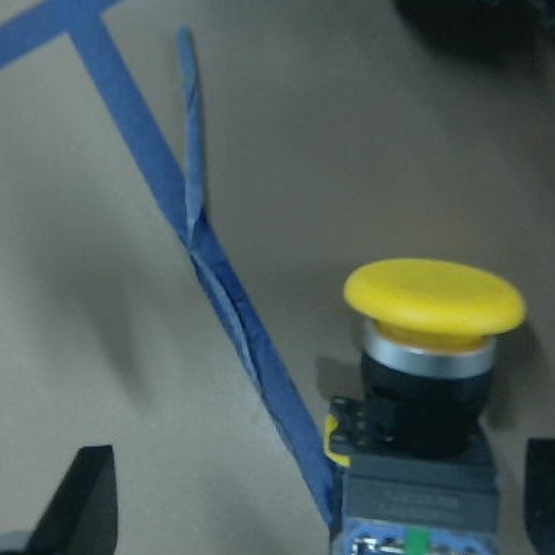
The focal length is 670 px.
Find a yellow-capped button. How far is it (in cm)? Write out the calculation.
Pixel: (424, 301)
Opposite edges: (345, 294), (525, 313)
Span in pixels = √((525 - 345)² + (313 - 294)²) = 181 px
Physical span ≈ 3.9 cm
Distance = focal length · physical span / span in pixels = 670 · 3.9 / 181 = 14.4 cm
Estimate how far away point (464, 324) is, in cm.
14.0
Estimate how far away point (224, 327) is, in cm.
18.1
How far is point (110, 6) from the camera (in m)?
0.17
